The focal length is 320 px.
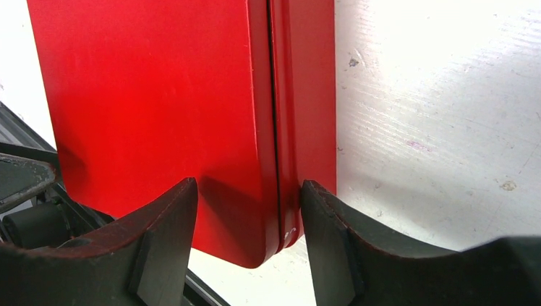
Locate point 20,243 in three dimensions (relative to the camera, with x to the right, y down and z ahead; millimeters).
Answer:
(-287, 104, 344)

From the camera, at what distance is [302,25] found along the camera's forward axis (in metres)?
0.140

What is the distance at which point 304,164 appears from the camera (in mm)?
153

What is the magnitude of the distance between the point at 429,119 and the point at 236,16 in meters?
0.107

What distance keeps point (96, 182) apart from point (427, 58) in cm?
21.8

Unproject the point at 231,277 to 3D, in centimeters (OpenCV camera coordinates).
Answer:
(-3.3, 10.5, 26.6)

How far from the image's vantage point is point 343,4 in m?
0.170

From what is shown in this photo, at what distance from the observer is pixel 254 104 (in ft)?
0.409

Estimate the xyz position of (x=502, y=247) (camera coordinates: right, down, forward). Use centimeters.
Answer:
(2.5, 1.0, 3.5)

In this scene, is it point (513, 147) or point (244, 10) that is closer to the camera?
point (244, 10)

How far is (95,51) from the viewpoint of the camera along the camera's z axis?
0.587 feet

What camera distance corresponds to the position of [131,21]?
0.154 m

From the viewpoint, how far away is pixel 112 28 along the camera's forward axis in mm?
165

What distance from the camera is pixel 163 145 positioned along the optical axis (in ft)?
0.533

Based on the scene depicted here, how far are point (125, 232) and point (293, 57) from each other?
0.094 meters

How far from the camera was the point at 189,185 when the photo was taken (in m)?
0.132

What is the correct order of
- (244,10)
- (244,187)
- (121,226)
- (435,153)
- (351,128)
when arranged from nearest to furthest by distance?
1. (121,226)
2. (244,10)
3. (244,187)
4. (435,153)
5. (351,128)

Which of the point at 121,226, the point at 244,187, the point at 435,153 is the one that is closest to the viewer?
the point at 121,226

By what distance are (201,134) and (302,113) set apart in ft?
0.157

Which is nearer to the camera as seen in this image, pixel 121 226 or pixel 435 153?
pixel 121 226

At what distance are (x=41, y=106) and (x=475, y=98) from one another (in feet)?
1.533

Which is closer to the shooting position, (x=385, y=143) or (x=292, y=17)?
(x=292, y=17)

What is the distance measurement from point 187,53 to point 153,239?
0.087 meters
